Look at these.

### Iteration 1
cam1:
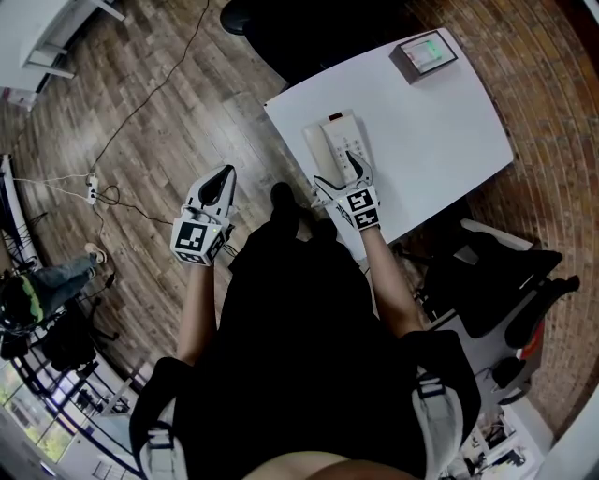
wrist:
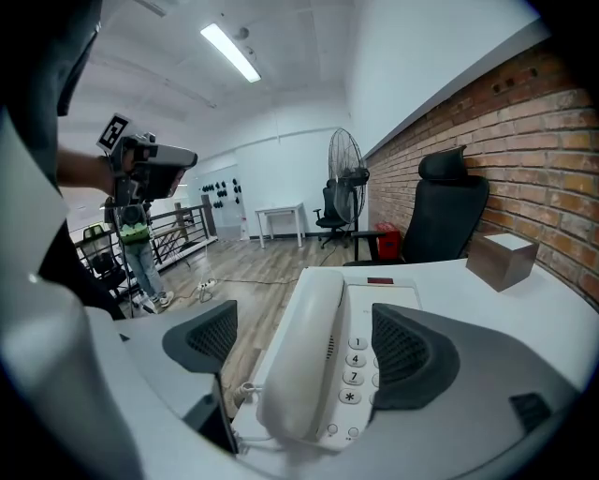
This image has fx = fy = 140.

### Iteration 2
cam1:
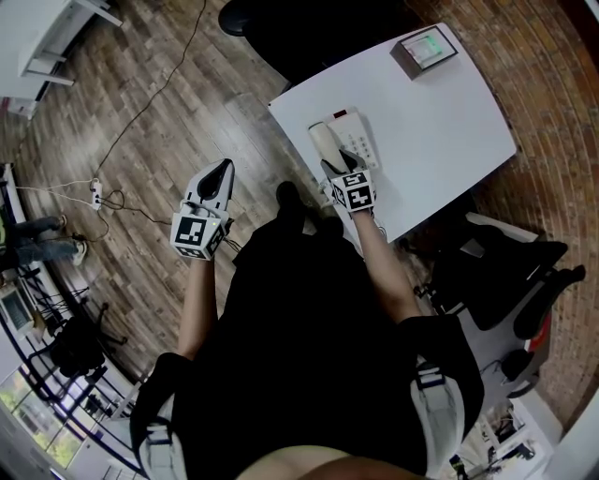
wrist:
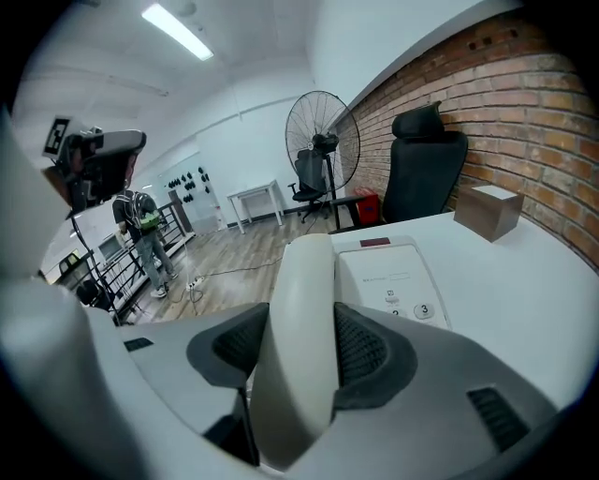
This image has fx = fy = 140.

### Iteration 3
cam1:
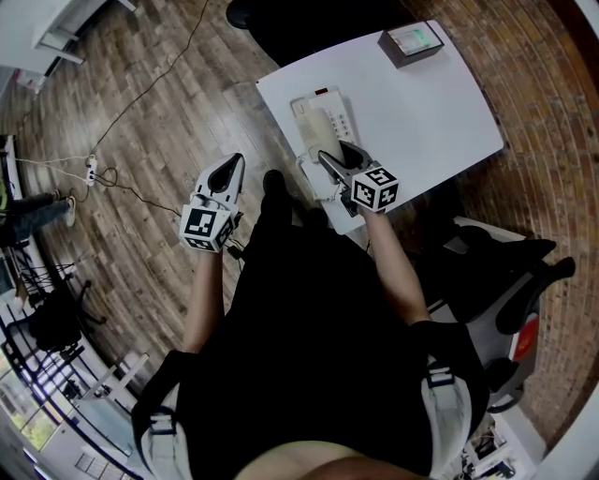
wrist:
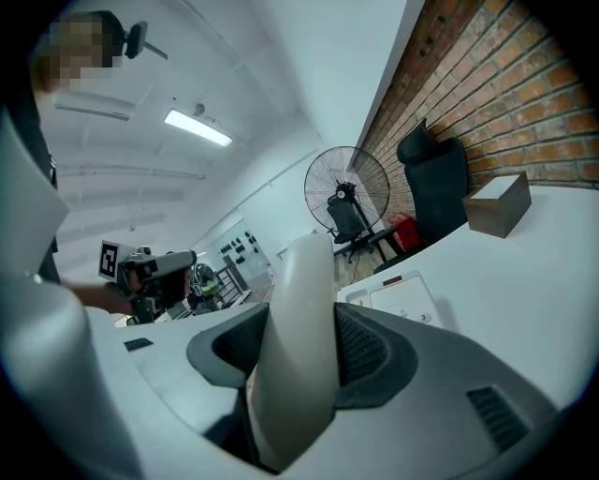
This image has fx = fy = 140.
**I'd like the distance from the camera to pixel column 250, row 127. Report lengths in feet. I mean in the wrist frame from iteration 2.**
6.9

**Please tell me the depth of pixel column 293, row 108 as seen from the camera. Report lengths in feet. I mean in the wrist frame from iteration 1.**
7.2

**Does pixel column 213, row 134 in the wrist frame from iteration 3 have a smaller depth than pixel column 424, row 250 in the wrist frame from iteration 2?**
no

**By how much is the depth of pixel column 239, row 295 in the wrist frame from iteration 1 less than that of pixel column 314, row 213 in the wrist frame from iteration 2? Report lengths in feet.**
3.7

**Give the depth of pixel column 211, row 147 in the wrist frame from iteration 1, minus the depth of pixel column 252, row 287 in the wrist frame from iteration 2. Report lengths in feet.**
5.0

